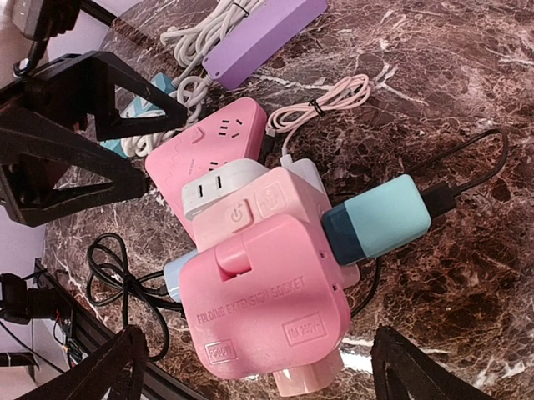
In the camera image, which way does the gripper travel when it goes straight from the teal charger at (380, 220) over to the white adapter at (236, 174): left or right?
left

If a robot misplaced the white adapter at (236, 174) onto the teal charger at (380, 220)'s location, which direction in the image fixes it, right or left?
left

